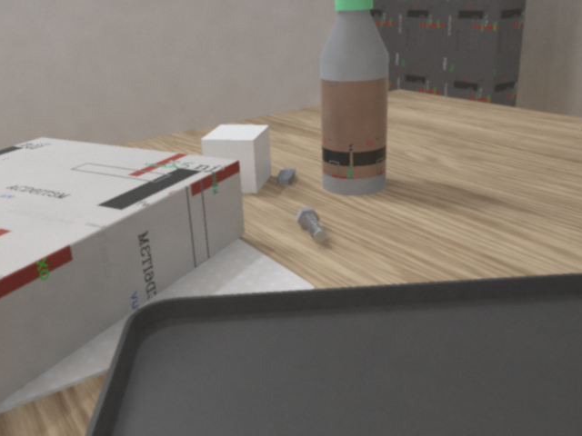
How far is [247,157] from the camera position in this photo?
0.521m

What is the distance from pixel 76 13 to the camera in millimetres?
793

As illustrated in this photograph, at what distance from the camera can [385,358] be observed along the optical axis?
0.945 ft

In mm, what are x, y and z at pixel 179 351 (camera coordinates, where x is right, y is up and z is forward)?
(-56, -68, 298)

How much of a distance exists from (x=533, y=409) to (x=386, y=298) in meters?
0.100

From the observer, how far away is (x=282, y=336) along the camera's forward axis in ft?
1.012

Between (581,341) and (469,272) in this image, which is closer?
(581,341)

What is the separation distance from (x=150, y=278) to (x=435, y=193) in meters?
0.269

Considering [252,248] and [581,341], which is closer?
[581,341]

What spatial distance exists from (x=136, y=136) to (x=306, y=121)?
0.901 ft

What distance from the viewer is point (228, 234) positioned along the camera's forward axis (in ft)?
1.383

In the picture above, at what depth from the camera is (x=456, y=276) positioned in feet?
1.225

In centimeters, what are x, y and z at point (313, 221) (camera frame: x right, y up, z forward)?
(1.6, -0.2, 43.3)

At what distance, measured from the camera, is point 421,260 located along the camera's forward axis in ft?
1.299

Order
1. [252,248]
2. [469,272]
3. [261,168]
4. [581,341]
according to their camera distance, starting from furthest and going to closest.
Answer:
[261,168] → [252,248] → [469,272] → [581,341]

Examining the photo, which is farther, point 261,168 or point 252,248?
point 261,168

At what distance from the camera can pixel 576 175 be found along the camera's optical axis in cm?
54.1

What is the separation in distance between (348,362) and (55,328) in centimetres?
14.6

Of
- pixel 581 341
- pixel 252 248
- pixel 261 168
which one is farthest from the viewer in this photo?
pixel 261 168

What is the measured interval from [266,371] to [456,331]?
0.101m

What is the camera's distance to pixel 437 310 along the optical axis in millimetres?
327

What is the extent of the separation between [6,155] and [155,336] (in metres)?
0.239

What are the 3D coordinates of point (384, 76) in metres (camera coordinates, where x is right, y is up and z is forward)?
(0.076, 0.115, 0.489)
